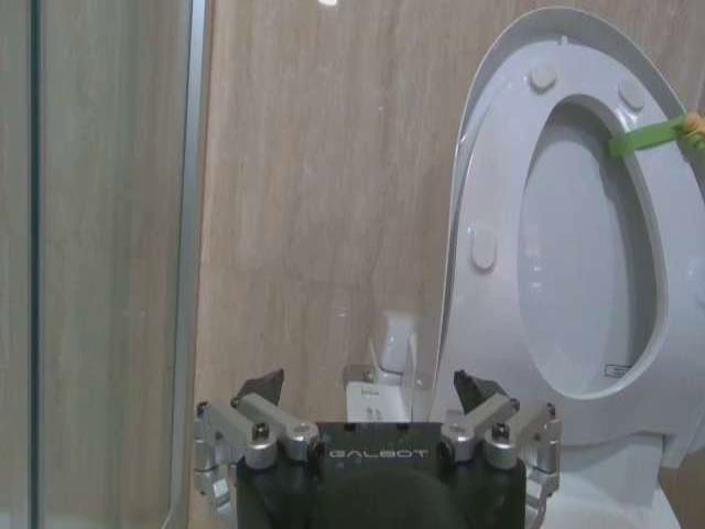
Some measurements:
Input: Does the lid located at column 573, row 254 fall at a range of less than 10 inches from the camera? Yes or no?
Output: No.
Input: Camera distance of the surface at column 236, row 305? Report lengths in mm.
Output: Approx. 744 millimeters.
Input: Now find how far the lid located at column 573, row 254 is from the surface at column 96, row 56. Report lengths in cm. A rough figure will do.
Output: Approx. 64 centimeters.
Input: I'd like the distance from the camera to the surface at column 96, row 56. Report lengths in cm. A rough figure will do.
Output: Approx. 39 centimeters.
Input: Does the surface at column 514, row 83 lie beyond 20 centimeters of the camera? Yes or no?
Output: Yes.
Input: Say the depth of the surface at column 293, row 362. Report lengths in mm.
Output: Approx. 764 millimeters.
